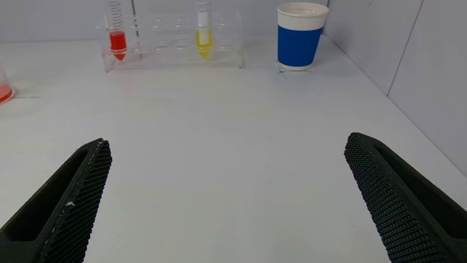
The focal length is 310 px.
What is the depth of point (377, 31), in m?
0.464
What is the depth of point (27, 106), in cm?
45.3
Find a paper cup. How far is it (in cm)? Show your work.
Pixel: (301, 19)
Edges: (303, 2), (303, 70)
Span in pixels = 70 - 2 = 68 px
True span ~ 11.0 cm
Depth = focal length * true span / span in pixels = 310 * 11.0 / 68 = 50.1 cm
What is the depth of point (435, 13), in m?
0.347
